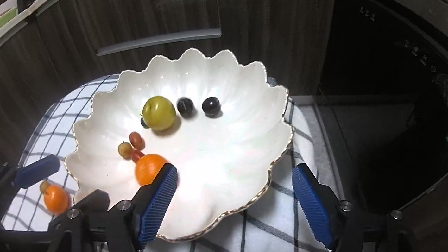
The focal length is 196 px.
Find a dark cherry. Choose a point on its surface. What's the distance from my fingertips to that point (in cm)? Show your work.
Where the fingertips would meet: at (236, 166), depth ≈ 12.9 cm
Dark cherry: at (184, 106), depth ≈ 27.8 cm
Forward = object depth - fingertip depth = 27.8 - 12.9 = 14.9 cm
Right of the fingertips ≈ -7.3 cm
Down from the fingertips ≈ -4.5 cm
Distance = sqrt(forward^2 + right^2 + down^2) = sqrt(14.9^2 + (-7.3)^2 + (-4.5)^2) = 17.2 cm
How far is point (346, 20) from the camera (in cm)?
47.0
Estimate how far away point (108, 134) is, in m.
0.249
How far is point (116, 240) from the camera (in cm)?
5.2
